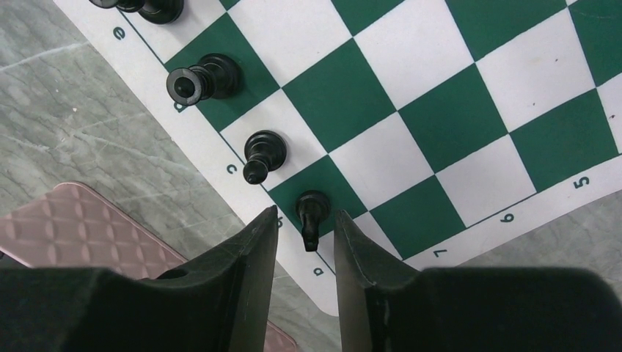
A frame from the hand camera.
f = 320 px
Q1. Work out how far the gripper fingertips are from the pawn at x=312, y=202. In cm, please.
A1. around 0.9 centimetres

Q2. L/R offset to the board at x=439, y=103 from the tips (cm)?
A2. 6.0 centimetres to the right

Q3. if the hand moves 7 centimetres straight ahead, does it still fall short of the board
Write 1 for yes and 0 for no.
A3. 0

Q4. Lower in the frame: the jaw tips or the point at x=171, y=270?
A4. the point at x=171, y=270

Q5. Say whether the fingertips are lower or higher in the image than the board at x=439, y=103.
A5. lower

